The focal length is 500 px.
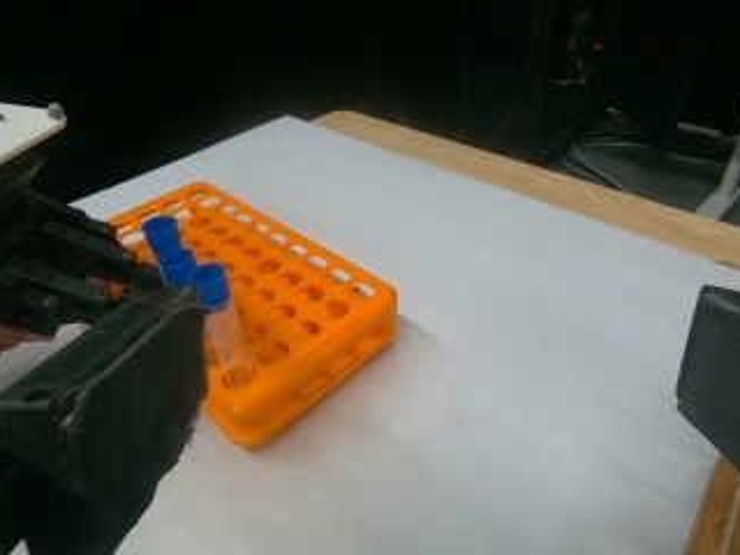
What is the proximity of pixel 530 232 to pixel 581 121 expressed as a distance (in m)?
1.71

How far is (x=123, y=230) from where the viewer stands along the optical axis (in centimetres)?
40.6

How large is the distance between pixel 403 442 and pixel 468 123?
1498mm

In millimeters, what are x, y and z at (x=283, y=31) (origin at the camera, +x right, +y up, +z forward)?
(-234, 670, 1370)

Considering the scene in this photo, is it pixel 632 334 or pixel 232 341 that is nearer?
pixel 232 341

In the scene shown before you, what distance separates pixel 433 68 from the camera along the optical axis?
61.81 inches

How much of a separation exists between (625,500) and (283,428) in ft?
0.61

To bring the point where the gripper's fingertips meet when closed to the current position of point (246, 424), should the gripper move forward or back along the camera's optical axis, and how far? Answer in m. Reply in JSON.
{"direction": "forward", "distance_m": 0.152}

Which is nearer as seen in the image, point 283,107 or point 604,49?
point 283,107

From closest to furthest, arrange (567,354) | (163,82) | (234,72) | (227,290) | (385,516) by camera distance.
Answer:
(227,290), (385,516), (567,354), (163,82), (234,72)

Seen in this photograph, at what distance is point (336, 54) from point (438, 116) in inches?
14.95

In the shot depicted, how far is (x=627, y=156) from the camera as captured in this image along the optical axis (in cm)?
182.1

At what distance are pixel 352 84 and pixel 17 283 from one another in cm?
158.3

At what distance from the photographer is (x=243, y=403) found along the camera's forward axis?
253 mm

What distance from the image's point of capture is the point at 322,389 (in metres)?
0.29

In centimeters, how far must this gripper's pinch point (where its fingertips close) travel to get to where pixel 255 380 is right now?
17.5

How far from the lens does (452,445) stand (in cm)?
27.7

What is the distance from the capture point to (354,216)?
1.556 feet

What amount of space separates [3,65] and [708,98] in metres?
2.10

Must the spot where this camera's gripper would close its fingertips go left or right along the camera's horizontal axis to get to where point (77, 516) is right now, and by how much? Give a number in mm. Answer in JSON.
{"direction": "left", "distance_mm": 48}

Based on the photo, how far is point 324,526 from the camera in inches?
9.79

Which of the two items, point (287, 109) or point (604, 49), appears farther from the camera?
point (604, 49)

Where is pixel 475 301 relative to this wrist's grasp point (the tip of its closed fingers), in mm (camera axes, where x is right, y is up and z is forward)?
(64, -11, 254)

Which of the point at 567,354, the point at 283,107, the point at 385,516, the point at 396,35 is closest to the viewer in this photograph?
the point at 385,516

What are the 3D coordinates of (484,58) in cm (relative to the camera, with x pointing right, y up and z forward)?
(34.2, 65.0, 147.7)

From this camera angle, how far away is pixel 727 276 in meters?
0.36

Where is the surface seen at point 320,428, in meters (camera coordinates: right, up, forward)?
(-0.029, -0.088, 0.294)
